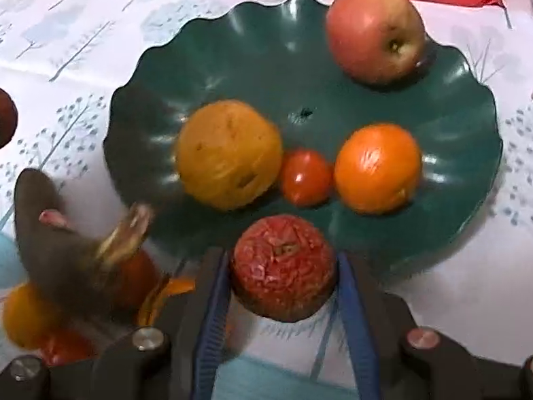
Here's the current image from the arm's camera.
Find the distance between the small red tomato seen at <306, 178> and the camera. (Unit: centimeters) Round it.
21 centimeters.
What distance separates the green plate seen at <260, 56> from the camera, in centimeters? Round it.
31 centimeters.
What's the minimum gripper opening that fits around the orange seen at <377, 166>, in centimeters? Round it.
4 centimeters.
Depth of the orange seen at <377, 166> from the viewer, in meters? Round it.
0.19 meters.
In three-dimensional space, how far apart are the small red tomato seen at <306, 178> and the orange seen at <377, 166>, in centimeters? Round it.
4 centimeters.
